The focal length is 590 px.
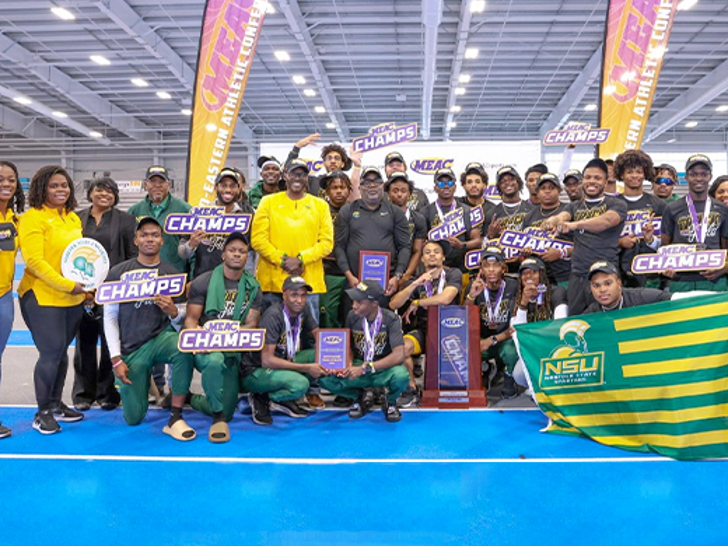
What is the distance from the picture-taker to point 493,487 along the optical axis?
349 centimetres

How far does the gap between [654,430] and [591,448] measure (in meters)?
0.43

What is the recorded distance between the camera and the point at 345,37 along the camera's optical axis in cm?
1510

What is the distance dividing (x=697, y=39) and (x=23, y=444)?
1707cm

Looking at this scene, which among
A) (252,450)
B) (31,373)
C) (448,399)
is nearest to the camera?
(252,450)

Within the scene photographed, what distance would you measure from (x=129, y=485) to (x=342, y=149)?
418cm

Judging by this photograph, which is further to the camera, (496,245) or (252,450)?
(496,245)

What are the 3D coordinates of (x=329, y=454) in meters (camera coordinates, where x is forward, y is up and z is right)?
(4.09, -1.26, -0.24)

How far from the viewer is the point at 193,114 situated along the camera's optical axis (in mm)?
8530

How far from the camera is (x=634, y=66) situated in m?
7.87

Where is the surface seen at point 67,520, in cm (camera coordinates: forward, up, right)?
(320, -132, -157)

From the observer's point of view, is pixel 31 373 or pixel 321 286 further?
pixel 31 373

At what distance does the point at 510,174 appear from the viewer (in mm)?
6228

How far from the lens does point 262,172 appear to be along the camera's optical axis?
5866 mm

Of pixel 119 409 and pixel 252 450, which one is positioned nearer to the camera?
pixel 252 450

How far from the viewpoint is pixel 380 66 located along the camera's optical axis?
17384mm

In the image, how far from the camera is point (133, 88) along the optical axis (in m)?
19.9

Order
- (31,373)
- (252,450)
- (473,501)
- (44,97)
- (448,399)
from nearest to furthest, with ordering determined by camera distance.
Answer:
1. (473,501)
2. (252,450)
3. (448,399)
4. (31,373)
5. (44,97)

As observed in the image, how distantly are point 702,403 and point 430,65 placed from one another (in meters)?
12.6

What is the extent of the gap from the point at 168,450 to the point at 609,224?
3740 millimetres

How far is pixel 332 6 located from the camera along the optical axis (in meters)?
13.3

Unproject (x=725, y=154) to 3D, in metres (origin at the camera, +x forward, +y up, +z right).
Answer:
(26.32, 5.42, 16.59)

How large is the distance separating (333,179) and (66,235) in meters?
2.47
